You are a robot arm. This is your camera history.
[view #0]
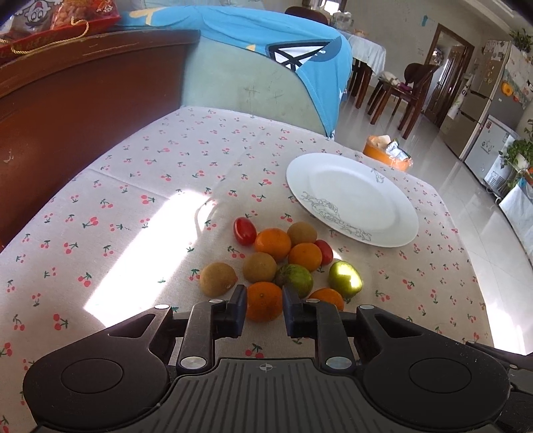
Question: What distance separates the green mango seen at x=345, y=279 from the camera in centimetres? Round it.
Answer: Maybe 21 cm.

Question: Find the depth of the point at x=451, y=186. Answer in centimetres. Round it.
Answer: 154 cm.

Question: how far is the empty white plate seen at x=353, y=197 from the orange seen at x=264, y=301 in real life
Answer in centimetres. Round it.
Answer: My estimate is 23 cm.

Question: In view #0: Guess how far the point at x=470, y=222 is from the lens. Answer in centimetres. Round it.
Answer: The camera is 122 cm from the point at x=470, y=222.

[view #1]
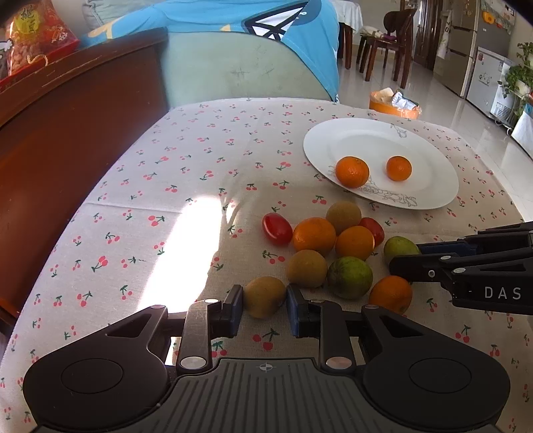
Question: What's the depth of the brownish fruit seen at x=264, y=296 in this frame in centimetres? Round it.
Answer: 14 cm or so.

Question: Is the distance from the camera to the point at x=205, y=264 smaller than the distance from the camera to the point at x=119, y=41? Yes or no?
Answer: Yes

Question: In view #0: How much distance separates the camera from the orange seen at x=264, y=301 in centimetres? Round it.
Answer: The camera is 18 cm from the orange seen at x=264, y=301.

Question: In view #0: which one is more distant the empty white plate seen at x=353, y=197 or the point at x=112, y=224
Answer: The empty white plate seen at x=353, y=197, it's more distant.

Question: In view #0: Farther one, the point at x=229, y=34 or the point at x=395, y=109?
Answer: The point at x=395, y=109 sits farther back.

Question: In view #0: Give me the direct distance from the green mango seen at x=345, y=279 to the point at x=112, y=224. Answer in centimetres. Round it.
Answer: Approximately 23 cm.

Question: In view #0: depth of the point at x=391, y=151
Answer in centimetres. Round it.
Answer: The depth is 80 cm.

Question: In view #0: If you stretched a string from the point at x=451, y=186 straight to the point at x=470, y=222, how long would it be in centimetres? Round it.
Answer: I'd say 46 cm.

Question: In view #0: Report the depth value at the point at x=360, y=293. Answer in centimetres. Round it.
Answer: Approximately 23 cm.

